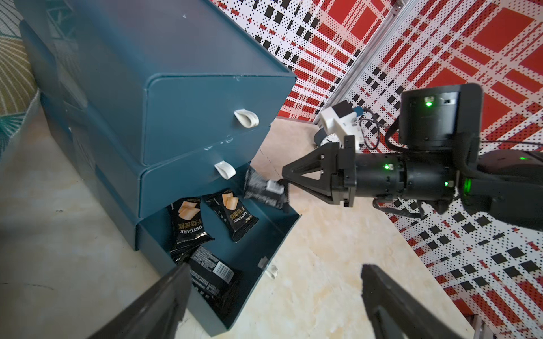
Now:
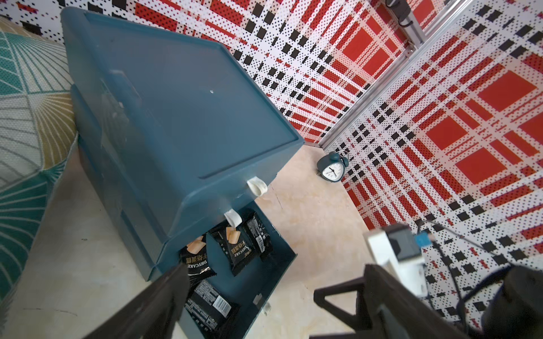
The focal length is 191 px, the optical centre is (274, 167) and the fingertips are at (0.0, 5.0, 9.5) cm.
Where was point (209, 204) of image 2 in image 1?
[191, 131]
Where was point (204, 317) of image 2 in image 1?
[204, 284]
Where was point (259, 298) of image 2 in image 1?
[264, 261]
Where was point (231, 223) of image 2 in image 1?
[224, 175]
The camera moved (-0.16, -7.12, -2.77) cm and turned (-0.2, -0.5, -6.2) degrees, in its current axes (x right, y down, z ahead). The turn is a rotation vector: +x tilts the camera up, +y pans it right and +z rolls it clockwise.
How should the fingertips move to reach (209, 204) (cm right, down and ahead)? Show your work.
Same point in image 1: (191, 131)
Lens distortion: small
With the camera's turn undone = (191, 131) rotated by (0.2, 0.5, 6.2) degrees = (197, 122)
Parallax in y = 122 − 204 = -82 px
Pixels from centre = 122 − 167 = -45 px
Depth = (focal length × move down − pixels from centre × move ahead) ÷ parallax = (191 × (-7.12) − (-45) × (-2.77)) ÷ (-82) = (-1359.92 − 124.65) ÷ (-82) = -1484.57 ÷ (-82) = 18.1 cm
Right of the camera ≈ -6.1 cm
Down from the camera ≈ 3.3 cm
From the fingertips = (right, down, depth) − fingertips = (-6.1, 3.3, 18.1) − (0.0, 5.0, 9.5) = (-6.1, -1.7, 8.6) cm
Would the fingertips close on that exact spot? no
